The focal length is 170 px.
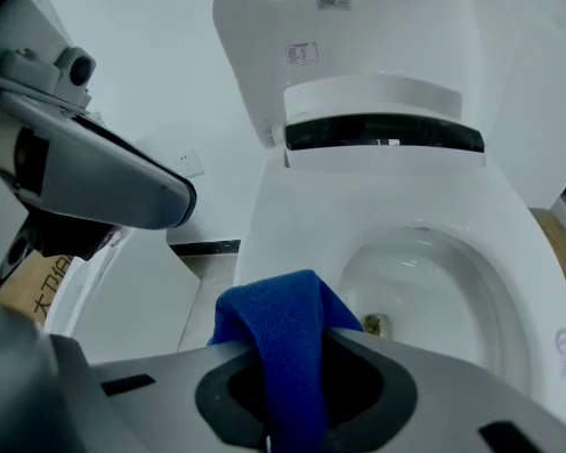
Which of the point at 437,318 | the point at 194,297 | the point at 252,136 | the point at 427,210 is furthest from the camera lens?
the point at 194,297

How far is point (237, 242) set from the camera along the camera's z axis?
0.777 meters

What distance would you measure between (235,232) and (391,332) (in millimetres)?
662

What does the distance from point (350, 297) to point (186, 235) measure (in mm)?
788

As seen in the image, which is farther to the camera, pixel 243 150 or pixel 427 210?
pixel 243 150

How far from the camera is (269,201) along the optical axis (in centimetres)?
20.2

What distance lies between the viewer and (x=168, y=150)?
49.5 centimetres

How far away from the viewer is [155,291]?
0.511m

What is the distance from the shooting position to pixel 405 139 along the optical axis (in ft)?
0.570

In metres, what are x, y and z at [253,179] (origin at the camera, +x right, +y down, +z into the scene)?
(-0.093, -0.148, 0.543)

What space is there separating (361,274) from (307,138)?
0.904 feet

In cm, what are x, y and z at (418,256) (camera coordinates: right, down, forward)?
(26.2, 5.4, 26.9)

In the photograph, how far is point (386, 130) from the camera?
18.1 cm

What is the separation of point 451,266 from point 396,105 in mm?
296

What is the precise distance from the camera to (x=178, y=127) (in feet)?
1.448

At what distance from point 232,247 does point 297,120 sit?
678 mm

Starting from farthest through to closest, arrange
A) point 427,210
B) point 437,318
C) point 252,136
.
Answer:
point 252,136 > point 437,318 > point 427,210

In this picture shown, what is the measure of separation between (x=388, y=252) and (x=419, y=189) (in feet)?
0.524

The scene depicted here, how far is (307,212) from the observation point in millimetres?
187

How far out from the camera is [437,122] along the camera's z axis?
16.4 centimetres

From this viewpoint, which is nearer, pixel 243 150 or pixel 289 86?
pixel 289 86

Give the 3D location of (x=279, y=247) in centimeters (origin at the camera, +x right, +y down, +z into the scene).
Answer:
(-0.4, 2.0, 16.7)

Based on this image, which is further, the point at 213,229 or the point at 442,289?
the point at 213,229
